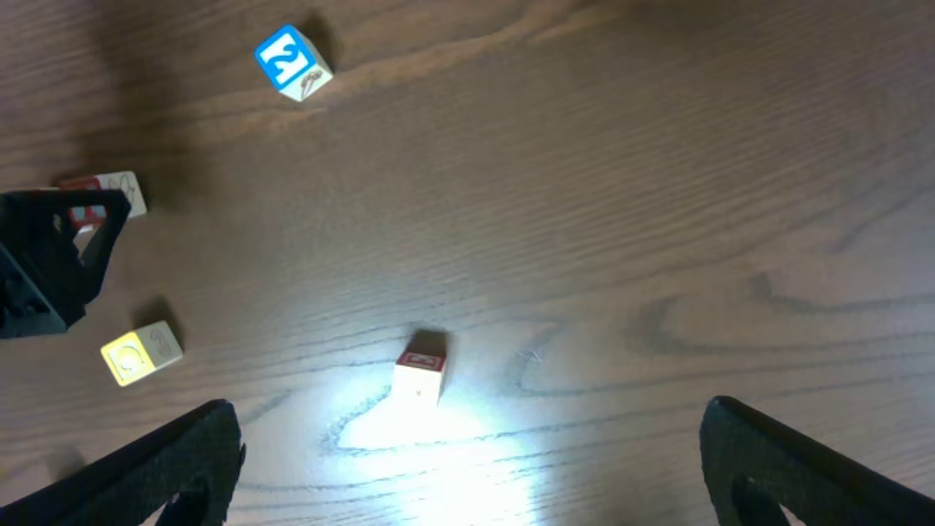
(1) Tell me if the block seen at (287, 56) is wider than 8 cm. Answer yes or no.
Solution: no
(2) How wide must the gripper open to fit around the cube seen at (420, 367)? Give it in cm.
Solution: 3.1 cm
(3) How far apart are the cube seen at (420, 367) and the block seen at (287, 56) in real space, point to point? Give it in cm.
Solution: 20.6 cm
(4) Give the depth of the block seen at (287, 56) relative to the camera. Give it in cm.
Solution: 28.1 cm
